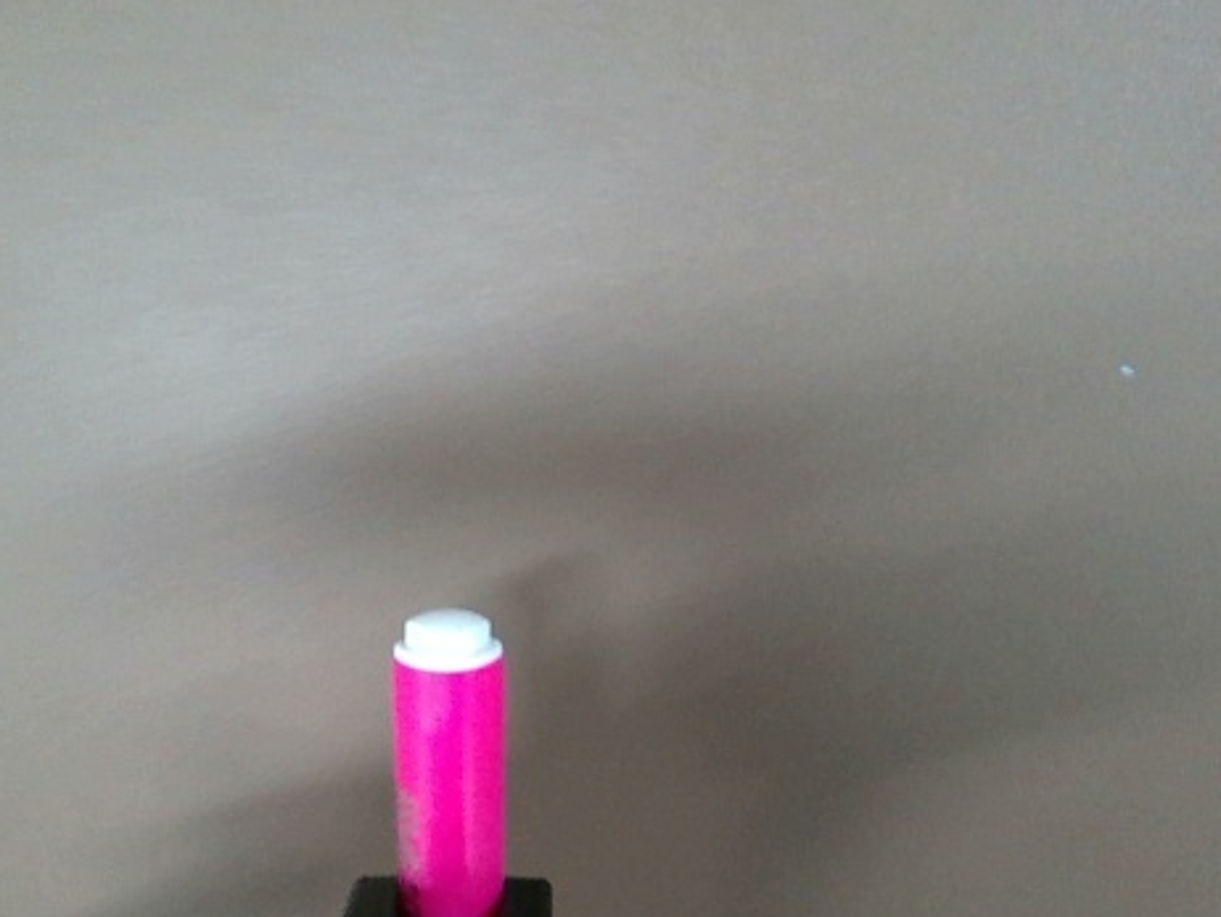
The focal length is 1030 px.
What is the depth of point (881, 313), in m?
0.19
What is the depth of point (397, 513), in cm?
19.6
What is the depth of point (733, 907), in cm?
21.4
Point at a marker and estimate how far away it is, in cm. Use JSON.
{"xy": [447, 661], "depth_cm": 14.0}
